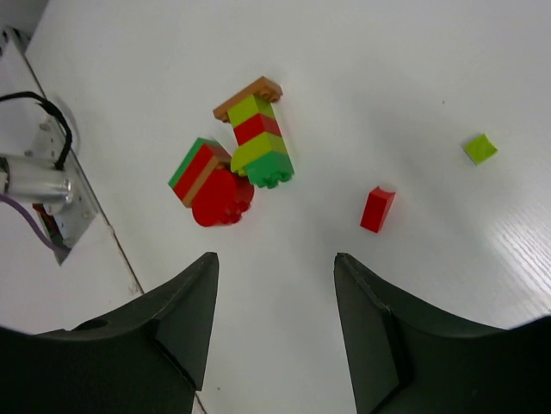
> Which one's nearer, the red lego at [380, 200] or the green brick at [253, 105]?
The red lego
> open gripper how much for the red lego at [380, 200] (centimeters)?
1.7 cm
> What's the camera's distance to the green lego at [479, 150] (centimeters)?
24.0 cm
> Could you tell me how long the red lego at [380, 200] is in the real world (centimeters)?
3.4 cm
